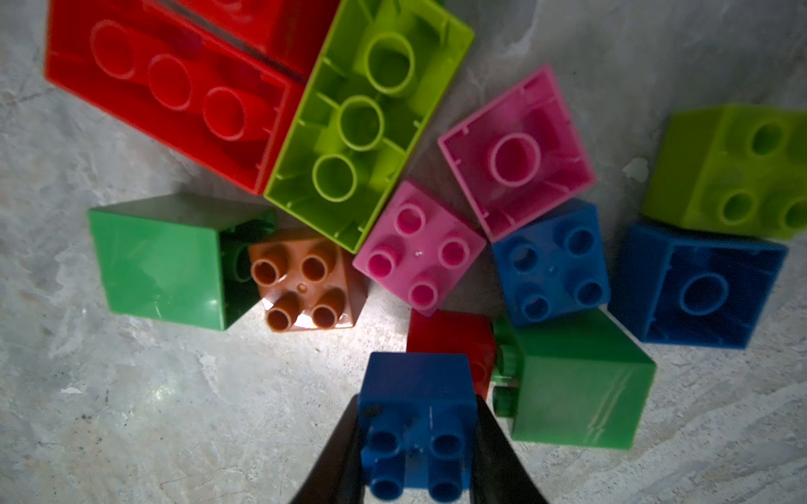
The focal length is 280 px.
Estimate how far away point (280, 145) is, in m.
0.083
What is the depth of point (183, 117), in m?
0.087
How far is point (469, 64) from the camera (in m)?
0.093
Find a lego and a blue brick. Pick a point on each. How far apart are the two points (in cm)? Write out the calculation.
Lego: pixel (396, 46), depth ≈ 7.8 cm
Blue brick: pixel (416, 397), depth ≈ 7.6 cm
Offset in the image plane ≈ 9.0 cm
Depth offset = 7.8 - 7.6 = 0.2 cm
Total distance = √(offset in the image plane² + depth offset²) = √(9.0² + 0.2²) = 9.0 cm
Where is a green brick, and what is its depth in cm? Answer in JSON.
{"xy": [172, 242], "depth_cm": 8.3}
